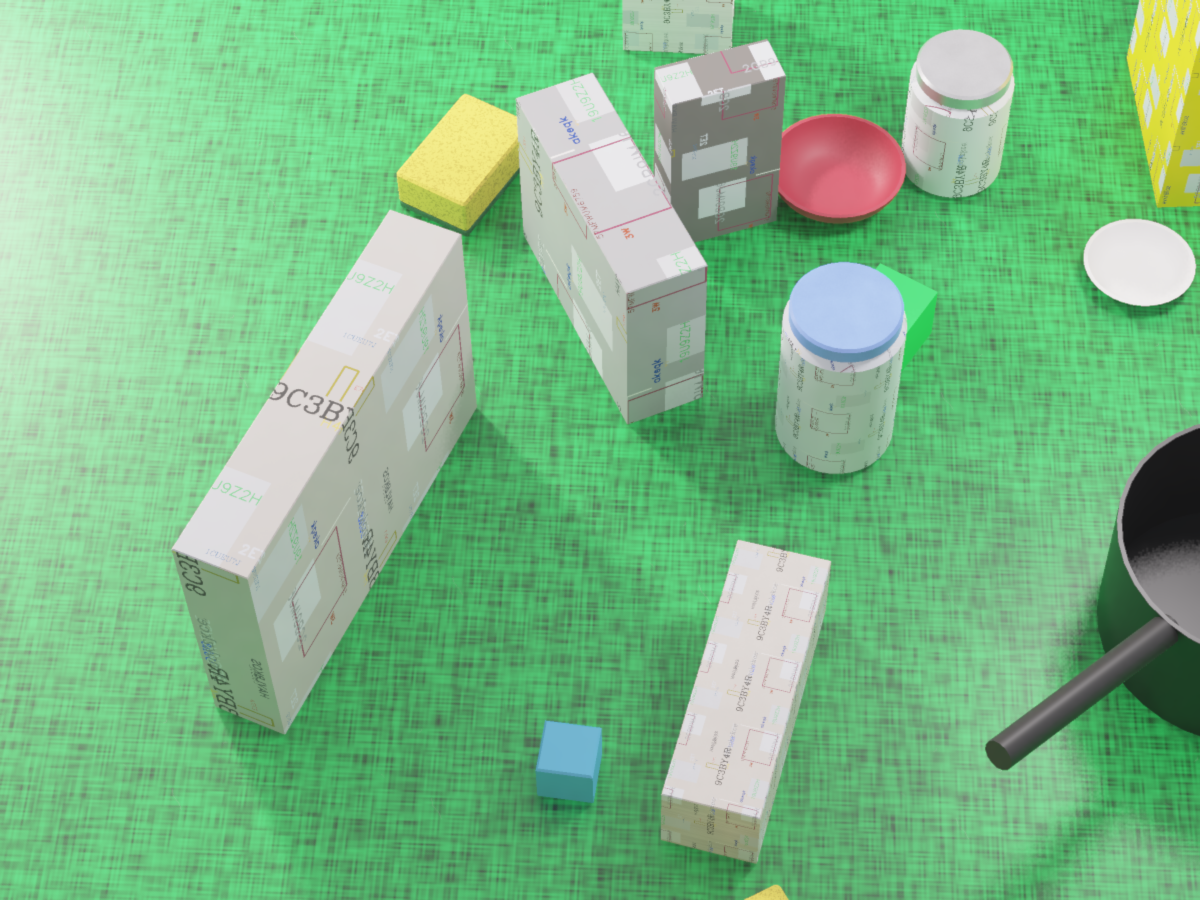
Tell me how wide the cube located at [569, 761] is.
I'd estimate 0.04 m.
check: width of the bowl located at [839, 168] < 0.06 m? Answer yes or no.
no
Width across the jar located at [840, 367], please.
My estimate is 0.09 m.
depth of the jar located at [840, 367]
1.79 m.
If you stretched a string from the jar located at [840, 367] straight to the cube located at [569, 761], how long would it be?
My estimate is 0.33 m.
